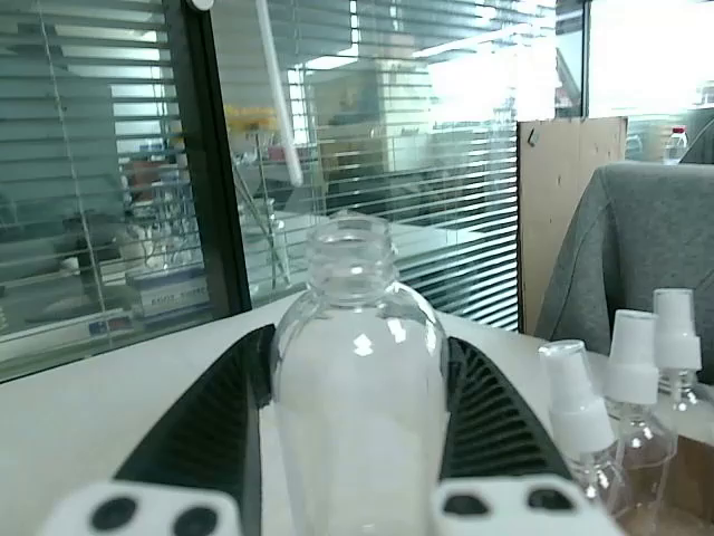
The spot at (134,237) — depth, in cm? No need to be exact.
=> 74 cm, roughly.
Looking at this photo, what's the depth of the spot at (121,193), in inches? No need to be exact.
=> I'd estimate 29 in.
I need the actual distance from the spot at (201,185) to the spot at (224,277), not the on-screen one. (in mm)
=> It comes to 144 mm.
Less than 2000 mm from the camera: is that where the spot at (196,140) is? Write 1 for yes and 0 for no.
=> 1
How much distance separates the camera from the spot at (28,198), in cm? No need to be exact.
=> Maybe 68 cm.
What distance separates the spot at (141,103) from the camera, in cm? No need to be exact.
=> 72 cm, roughly.
